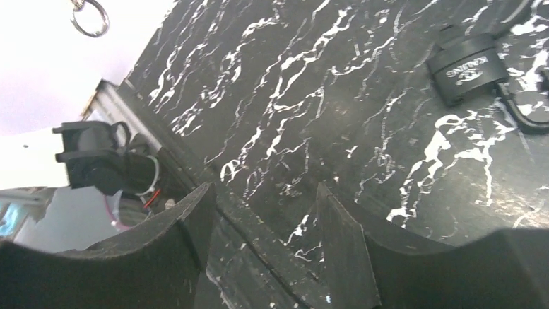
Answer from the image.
1. If the image gets a direction arrow showing which way the open shackle @ (x=531, y=108) must move to reach the gripper, does it point left or right?
left
2. Where should a text box go to avoid covering the open shackle @ (x=531, y=108), left or right?
left
